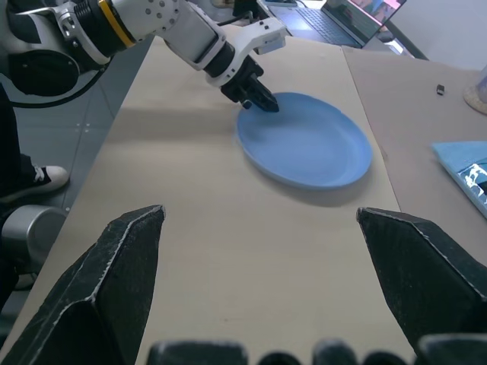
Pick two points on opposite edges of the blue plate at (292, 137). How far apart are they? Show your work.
Actual size ≈ 19.2 cm
Opposite edges: (238, 117), (369, 167)
Size in the image = √((369 − 238)² + (167 − 117)²) = 140 px
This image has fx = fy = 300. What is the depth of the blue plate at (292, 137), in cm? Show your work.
Distance = focal length × actual size ÷ size in the image = 300 × 19.2 ÷ 140 = 41.1 cm
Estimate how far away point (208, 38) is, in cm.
36.4
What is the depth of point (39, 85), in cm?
32.1
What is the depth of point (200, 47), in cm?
36.8
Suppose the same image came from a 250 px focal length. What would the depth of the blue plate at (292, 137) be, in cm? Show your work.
Distance = focal length × actual size ÷ size in the image = 250 × 19.2 ÷ 140 = 34.3 cm
